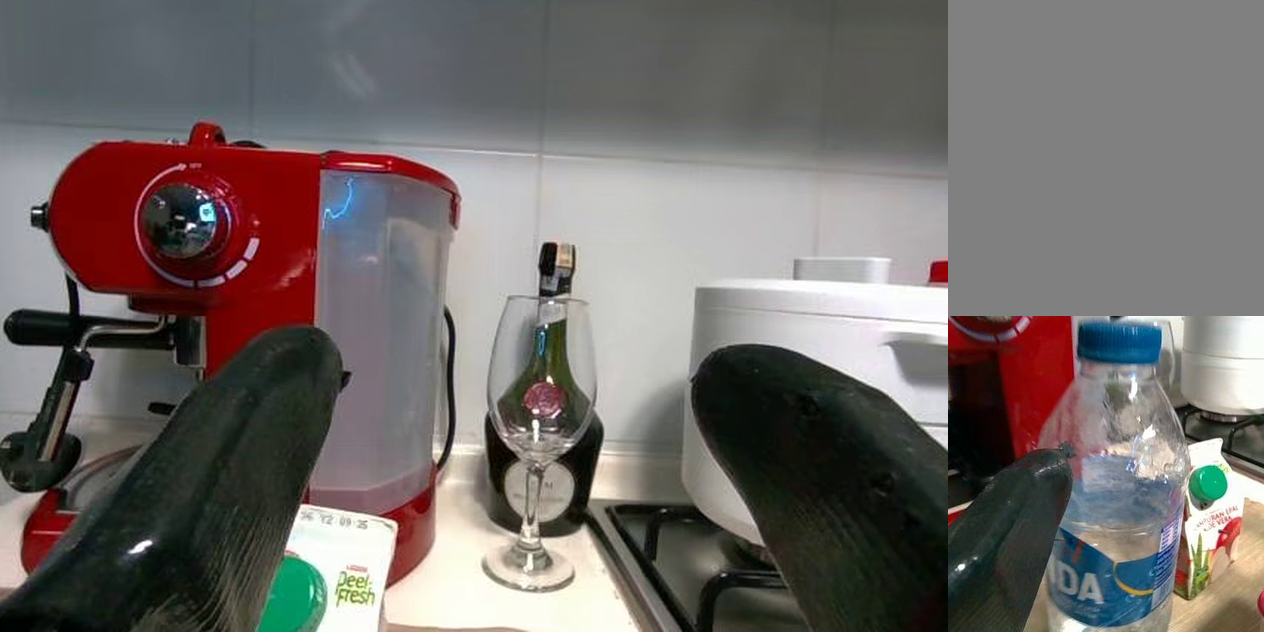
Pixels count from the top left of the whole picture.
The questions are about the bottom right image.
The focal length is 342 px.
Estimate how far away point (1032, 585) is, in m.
0.074
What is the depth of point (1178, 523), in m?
0.148
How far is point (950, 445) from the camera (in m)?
0.409
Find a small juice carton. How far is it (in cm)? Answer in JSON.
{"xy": [1208, 527], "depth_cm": 26.6}
